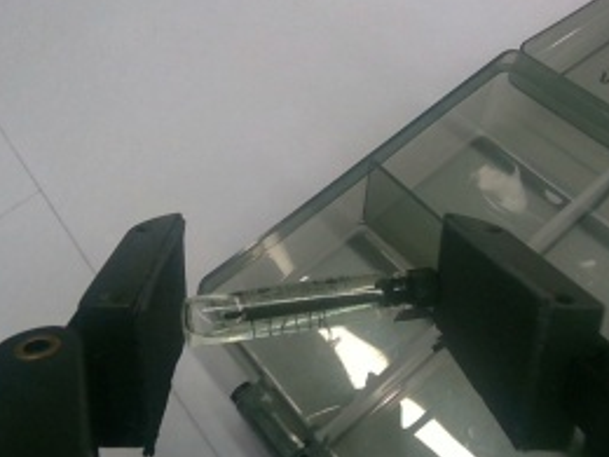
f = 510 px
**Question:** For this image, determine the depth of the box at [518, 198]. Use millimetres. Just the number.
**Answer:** 191

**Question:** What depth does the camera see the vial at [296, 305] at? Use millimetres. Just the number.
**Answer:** 85

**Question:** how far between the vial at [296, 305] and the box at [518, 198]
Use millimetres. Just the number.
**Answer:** 134

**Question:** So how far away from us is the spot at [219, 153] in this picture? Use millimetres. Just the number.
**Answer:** 206

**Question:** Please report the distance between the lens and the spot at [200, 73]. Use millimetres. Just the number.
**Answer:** 227

